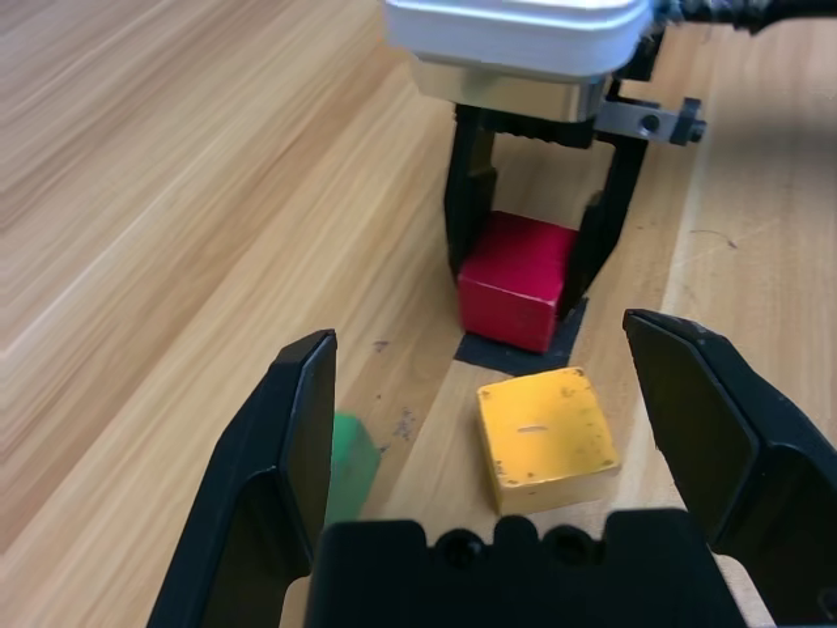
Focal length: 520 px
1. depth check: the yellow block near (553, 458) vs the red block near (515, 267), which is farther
red block
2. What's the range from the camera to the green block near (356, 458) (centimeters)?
18.5
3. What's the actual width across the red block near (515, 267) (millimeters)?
41
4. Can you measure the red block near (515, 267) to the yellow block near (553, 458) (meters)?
0.082
